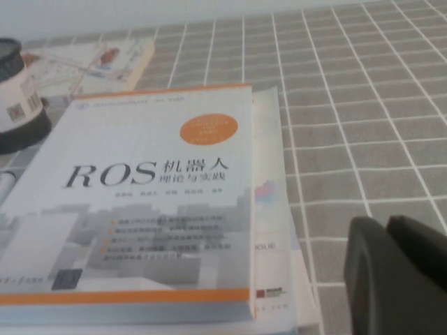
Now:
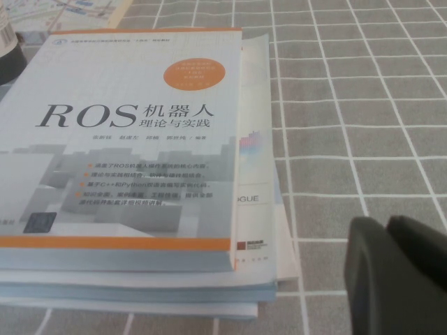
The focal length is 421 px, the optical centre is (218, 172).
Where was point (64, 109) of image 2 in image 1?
[88, 169]
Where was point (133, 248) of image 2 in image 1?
[155, 302]
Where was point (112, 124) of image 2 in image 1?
[133, 181]
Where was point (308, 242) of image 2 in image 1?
[327, 287]
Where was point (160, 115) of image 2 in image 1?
[177, 170]
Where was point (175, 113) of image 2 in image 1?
[192, 168]
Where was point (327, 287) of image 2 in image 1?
[349, 334]
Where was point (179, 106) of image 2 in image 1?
[196, 161]
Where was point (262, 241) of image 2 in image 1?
[280, 289]
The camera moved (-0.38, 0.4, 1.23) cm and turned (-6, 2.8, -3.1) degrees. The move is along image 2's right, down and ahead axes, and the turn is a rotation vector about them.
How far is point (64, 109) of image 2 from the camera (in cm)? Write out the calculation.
Same point in image 1: (88, 169)
Lens distortion: small
Without the rotation = (88, 169) rotated by (6, -2.8, 3.1) degrees = (66, 117)
Shift in y = 117 − 109 = 8 px, too small to triangulate
Estimated depth ≈ 31.7 cm
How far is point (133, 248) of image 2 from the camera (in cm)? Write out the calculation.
Same point in image 1: (155, 302)
Lens distortion: small
Without the rotation = (155, 302) rotated by (6, -2.8, 3.1) degrees = (130, 252)
Shift in y = 252 − 248 = 4 px, too small to triangulate
Estimated depth ≈ 22.0 cm
